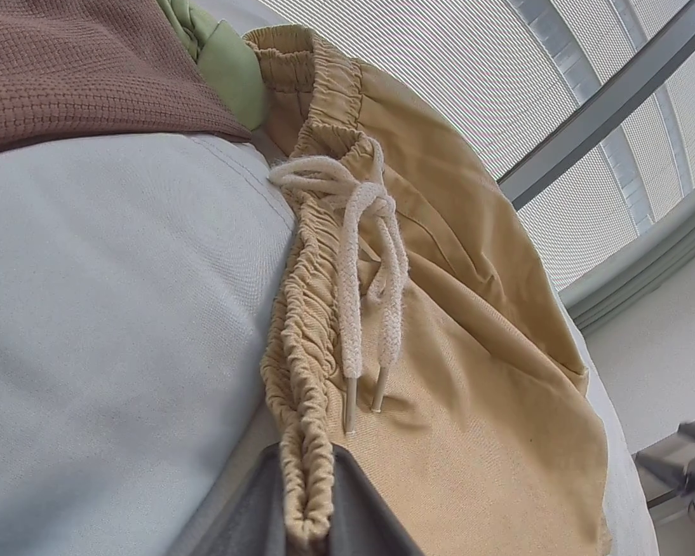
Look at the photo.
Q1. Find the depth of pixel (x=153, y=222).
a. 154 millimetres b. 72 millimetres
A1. b

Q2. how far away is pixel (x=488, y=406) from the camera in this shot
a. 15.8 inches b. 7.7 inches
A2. b

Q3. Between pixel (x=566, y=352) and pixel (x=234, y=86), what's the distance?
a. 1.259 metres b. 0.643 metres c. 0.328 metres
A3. c

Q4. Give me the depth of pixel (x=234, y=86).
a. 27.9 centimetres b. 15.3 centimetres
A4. b

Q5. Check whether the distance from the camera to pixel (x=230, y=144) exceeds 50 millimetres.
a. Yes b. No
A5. a

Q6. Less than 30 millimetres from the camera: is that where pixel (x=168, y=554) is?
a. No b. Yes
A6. a

